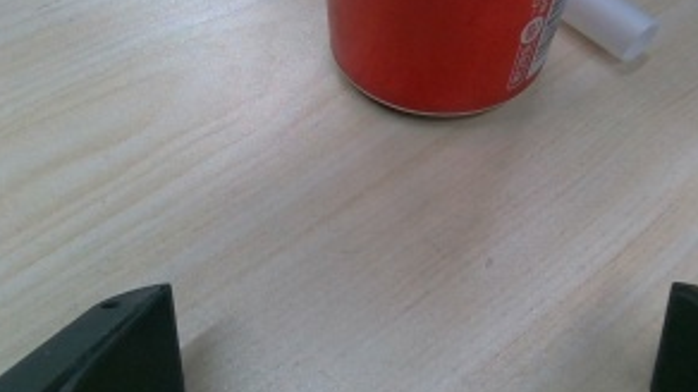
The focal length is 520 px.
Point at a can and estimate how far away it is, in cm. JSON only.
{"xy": [438, 46], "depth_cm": 11.1}
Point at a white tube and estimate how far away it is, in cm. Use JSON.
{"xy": [603, 15], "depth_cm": 13.6}
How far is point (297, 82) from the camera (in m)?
0.137
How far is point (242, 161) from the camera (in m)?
0.125
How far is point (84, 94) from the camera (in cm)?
13.4
